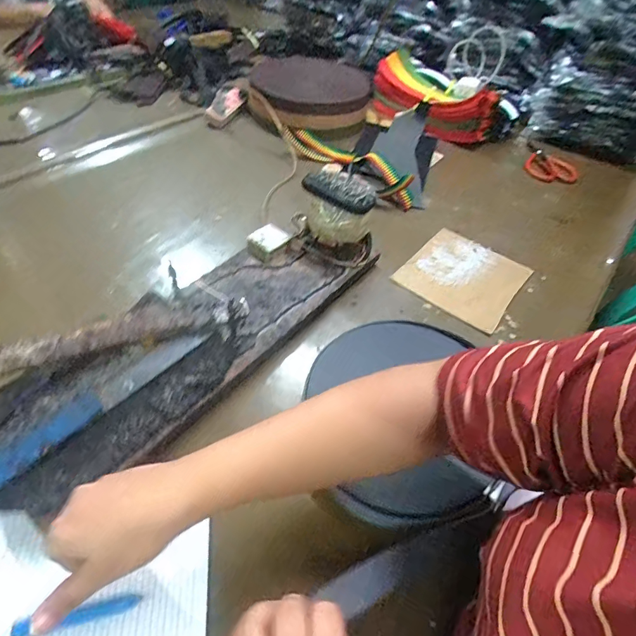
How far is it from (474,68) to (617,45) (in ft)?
1.09

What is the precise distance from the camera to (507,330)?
0.56 metres

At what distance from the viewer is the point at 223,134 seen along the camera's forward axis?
0.86 meters

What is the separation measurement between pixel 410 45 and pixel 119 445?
1108 millimetres

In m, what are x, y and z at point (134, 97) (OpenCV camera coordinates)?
(-0.402, -0.482, 0.916)

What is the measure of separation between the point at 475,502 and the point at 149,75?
1.13 m

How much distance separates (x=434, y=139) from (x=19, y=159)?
87.9 centimetres

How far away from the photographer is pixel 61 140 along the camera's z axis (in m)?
0.87

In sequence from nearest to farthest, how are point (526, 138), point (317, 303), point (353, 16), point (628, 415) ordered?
point (628, 415)
point (317, 303)
point (526, 138)
point (353, 16)

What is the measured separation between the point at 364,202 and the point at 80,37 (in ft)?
2.87

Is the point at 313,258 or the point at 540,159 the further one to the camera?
the point at 540,159

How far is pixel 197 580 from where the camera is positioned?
1.101 ft

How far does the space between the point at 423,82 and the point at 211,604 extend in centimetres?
101.2

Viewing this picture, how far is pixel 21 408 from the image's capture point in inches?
15.54

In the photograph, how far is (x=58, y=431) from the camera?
13.78 inches

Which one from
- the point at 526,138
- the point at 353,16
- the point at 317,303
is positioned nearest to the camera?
the point at 317,303

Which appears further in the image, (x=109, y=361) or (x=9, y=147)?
(x=9, y=147)

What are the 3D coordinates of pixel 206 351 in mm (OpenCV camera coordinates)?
(-119, 36, 446)

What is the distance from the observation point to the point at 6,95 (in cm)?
88.3

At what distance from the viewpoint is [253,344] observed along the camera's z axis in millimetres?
478

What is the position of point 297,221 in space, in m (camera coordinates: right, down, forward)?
(-0.031, -0.147, 0.634)

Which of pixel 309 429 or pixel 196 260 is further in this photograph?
pixel 196 260

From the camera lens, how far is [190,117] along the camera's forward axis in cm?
88.1
